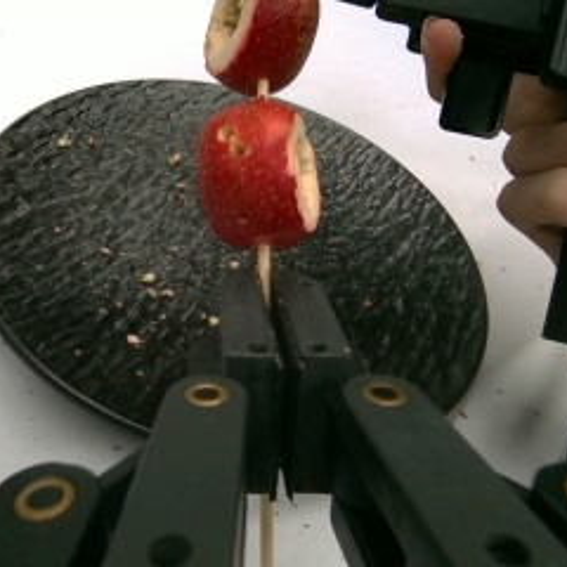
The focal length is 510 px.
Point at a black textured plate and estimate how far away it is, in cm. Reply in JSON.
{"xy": [86, 223], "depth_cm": 20.1}
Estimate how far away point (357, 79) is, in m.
0.379
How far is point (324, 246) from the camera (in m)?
0.227
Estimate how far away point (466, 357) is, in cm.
18.4
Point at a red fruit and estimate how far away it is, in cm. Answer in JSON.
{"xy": [258, 190], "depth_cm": 9.1}
